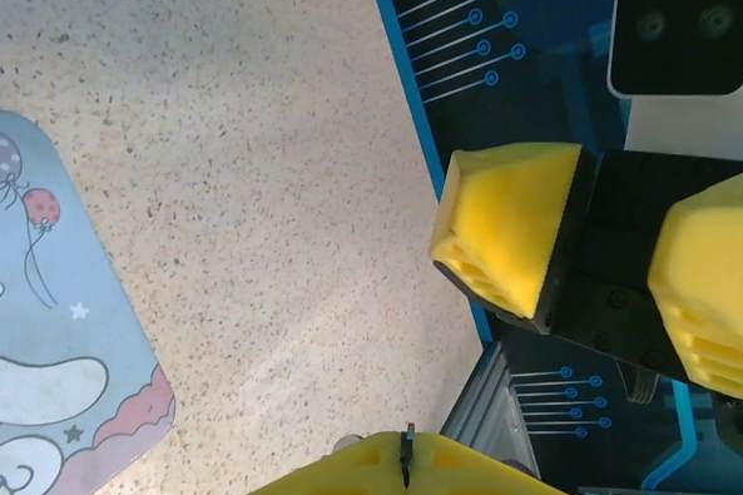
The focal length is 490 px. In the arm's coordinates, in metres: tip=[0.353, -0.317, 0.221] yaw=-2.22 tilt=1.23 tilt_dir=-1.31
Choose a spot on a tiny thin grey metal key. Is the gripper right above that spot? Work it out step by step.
Tiny thin grey metal key: pixel (407, 442)
Spot straight below the gripper: (54, 457)
Offset right in the image: about -0.009 m (measured in the arm's xy plane; from this camera angle, the point appears right of the landing spot)
Offset up in the image: about 0.003 m
Image right, in the arm's axes = (cos(yaw), sin(yaw)) = (cos(-2.22), sin(-2.22)) = (-0.605, -0.797)
Image up, in the arm's axes = (-sin(yaw), cos(yaw)) = (0.797, -0.605)
Move = offset right * image right + offset up * image up = -0.009 * (-0.605, -0.797) + 0.003 * (0.797, -0.605) = (0.008, 0.005) m
Target = tip + move = (0.353, -0.317) + (0.008, 0.005) = (0.361, -0.312) m
Length of the move = sqrt(0.008^2 + 0.005^2) = 0.009 m
Lined up (within 0.02 m)? 0.009 < 0.02, so yes
